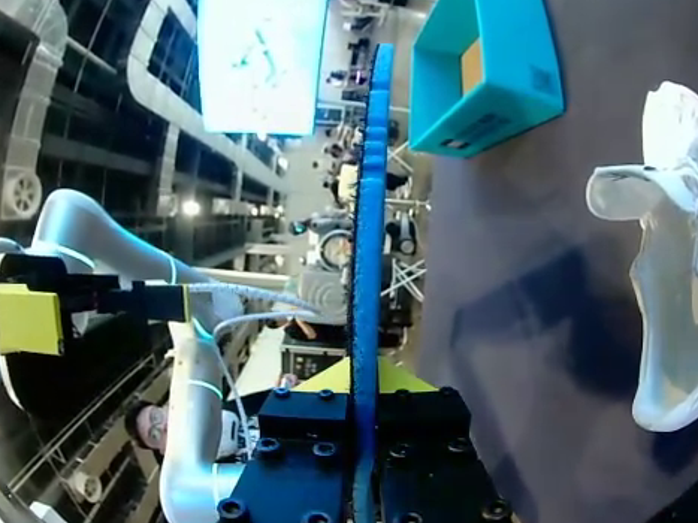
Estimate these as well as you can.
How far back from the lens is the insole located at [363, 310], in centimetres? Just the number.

6.8

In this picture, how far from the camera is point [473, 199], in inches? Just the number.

25.5

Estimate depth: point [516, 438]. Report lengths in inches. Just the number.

16.0

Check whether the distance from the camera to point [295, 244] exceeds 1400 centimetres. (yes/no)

no

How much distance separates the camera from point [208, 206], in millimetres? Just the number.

6178

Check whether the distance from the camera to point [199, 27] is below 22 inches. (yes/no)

no

